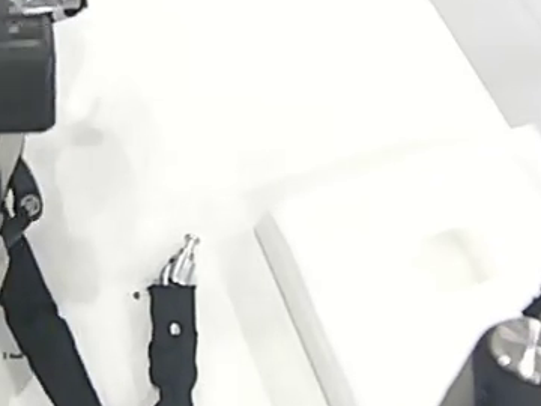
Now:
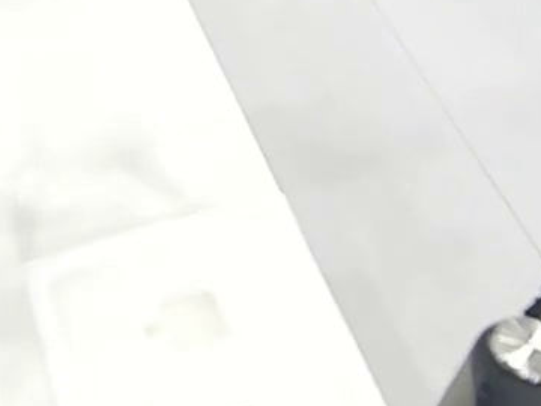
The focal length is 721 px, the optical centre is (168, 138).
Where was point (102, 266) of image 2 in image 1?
[350, 206]
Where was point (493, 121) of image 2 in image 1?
out of view
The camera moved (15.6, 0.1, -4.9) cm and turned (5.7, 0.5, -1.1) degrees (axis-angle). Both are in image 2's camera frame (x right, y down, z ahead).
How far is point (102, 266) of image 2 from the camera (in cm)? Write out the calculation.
Match in image 1: (350, 206)
Lens distortion: small
Corrected for the turn = (350, 206) rotated by (-5.7, -0.5, 1.1) degrees = (344, 283)
Disparity in x = 344 − 102 = 242 px
Pixels from centre = 344 − 168 = 176 px
Depth = (focal length × move right − pixels from centre × move ahead) ÷ disparity = (721 × 15.6 − 176 × (-4.9)) ÷ 242 = (11247.6 − (-862.4)) ÷ 242 = 12110 ÷ 242 = 50.0 cm
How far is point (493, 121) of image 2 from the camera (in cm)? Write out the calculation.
Match in image 1: out of view, so can't triangulate
Estimated depth ≈ 140.7 cm
